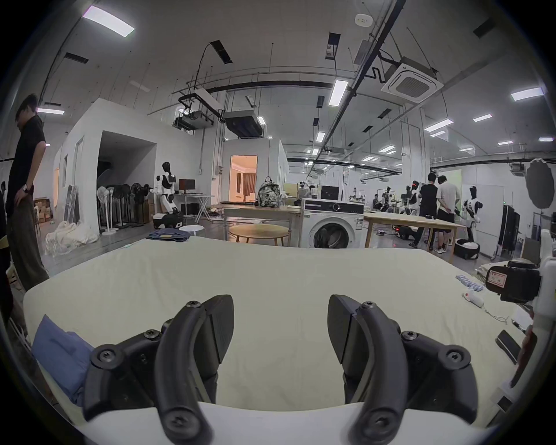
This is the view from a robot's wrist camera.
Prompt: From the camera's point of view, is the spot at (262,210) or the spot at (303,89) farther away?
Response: the spot at (303,89)

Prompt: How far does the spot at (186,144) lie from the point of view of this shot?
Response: 16.1 ft

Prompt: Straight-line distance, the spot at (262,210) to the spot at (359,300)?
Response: 4.2 ft

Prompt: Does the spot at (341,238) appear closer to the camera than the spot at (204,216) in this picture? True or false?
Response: true

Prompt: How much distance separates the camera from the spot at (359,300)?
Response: 1.5 ft

